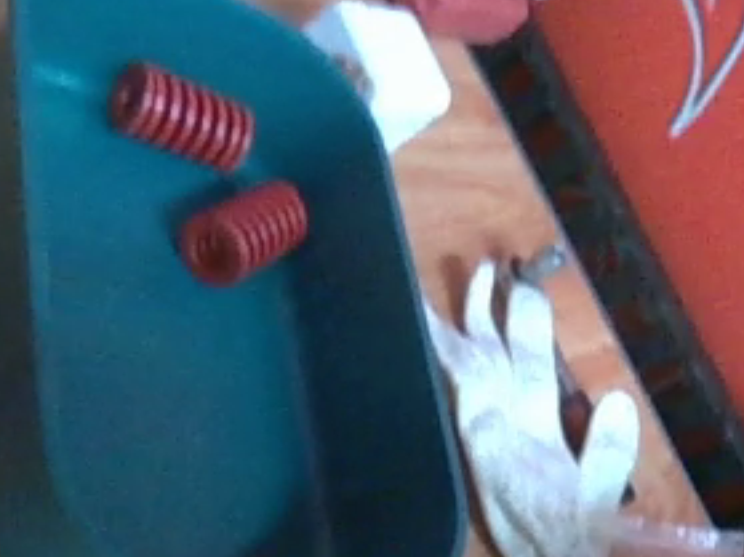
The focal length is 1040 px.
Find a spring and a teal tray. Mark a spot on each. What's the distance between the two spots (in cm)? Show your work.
Spring: at (161, 107), depth ≈ 40.4 cm
Teal tray: at (209, 459), depth ≈ 38.4 cm
Difference in the image plane ≈ 13.7 cm
Depth difference = 40.4 - 38.4 = 2.0 cm
Total distance = √(difference in the image plane² + depth difference²) = √(13.7² + 2.0²) = 13.8 cm
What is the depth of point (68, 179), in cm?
38.7
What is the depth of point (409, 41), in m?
0.507
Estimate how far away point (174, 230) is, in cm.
41.7
